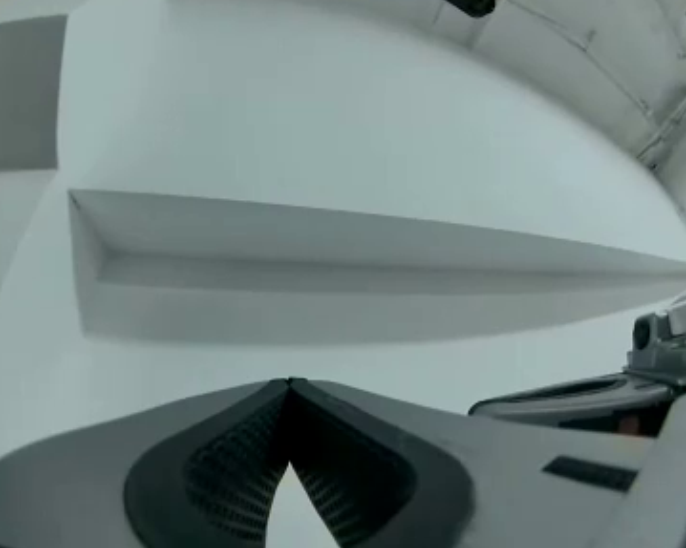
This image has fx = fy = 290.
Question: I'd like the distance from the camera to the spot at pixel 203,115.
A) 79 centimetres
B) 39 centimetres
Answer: B) 39 centimetres

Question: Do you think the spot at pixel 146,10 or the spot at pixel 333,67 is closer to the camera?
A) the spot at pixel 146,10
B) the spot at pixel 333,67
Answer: A) the spot at pixel 146,10

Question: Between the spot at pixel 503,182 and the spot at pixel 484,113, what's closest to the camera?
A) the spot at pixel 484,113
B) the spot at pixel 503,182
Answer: B) the spot at pixel 503,182

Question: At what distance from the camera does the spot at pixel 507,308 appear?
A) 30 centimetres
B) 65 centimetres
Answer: B) 65 centimetres

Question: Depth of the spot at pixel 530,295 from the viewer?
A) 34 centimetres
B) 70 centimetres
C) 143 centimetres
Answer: B) 70 centimetres

